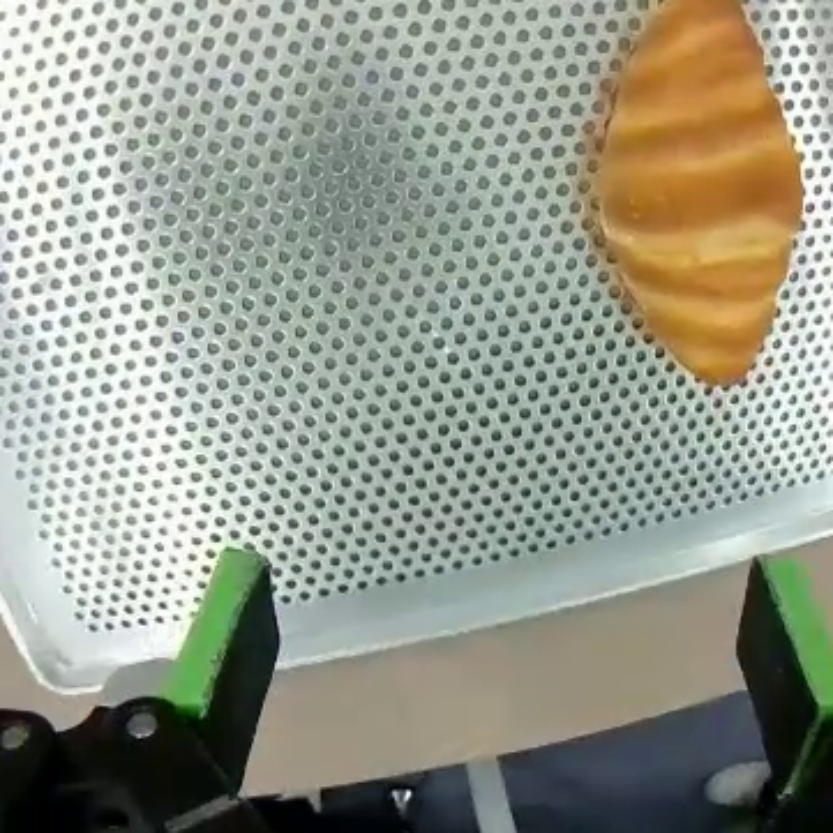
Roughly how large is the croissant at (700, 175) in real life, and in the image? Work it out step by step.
Real span ~ 12.3 cm
Opposite edges: (659, 343), (743, 7)
Span in pixels = sqrt((743 - 659)**2 + (343 - 7)**2) = 346 px
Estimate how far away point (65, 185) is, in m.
0.262
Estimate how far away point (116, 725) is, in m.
0.089
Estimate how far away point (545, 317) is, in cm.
31.4
